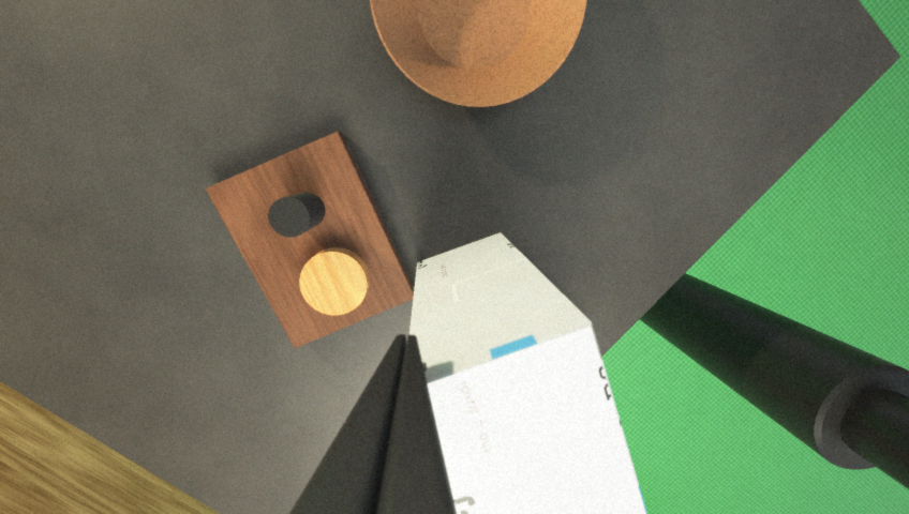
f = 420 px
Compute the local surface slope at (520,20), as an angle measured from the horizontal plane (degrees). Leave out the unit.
0

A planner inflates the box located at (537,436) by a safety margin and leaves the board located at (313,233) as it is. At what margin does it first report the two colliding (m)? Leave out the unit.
0.008

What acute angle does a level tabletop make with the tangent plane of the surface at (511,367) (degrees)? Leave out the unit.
0

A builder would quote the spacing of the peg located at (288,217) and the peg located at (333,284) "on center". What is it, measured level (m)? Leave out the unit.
0.047

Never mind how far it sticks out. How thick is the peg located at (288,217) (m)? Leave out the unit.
0.022

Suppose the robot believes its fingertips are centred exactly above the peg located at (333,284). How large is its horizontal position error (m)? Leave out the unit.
0.055

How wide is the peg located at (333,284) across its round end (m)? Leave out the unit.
0.041

